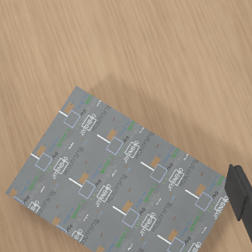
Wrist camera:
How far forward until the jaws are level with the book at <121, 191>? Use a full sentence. Counting only the direction the gripper points, the book at <121, 191> is ahead of the jaw tips by 14.0 cm.
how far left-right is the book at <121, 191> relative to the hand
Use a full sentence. Lining my fingers up with the book at <121, 191> takes a sideways move of 0.7 cm to the right.
